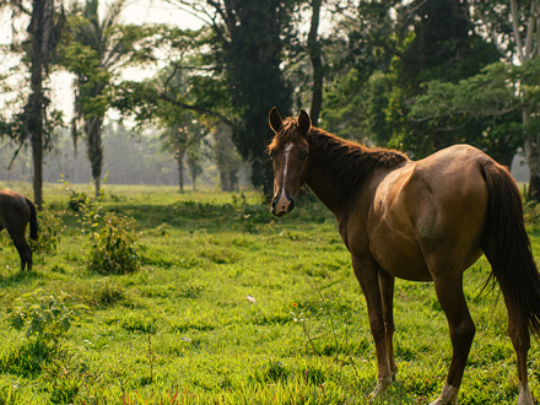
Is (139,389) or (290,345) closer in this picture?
(139,389)

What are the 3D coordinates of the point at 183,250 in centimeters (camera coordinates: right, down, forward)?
(-190, 104, 1272)

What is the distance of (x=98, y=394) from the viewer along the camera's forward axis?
4887mm

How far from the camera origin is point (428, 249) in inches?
180

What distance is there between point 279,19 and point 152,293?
17197 millimetres

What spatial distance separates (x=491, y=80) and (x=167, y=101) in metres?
12.3

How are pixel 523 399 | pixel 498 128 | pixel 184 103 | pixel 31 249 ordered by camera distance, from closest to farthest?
pixel 523 399 → pixel 31 249 → pixel 498 128 → pixel 184 103

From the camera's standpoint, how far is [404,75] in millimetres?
26735

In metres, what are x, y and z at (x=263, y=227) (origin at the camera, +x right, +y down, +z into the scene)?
(-0.25, 0.69, 16.83)

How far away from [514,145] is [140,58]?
50.3 feet

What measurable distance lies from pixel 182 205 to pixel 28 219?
14.0 metres

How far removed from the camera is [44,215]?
43.4 ft

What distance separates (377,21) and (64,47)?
13389 mm

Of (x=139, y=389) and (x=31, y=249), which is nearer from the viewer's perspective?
(x=139, y=389)

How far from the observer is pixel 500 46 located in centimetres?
2545

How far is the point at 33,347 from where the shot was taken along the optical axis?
578 centimetres

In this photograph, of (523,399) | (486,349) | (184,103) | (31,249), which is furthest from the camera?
(184,103)

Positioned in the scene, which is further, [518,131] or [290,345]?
[518,131]

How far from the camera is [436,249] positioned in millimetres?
4543

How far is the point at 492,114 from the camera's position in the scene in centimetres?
1991

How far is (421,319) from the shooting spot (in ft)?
24.8

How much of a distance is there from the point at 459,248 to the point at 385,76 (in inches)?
988

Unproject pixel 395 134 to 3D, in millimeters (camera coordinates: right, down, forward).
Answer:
(5457, -3077, 27121)
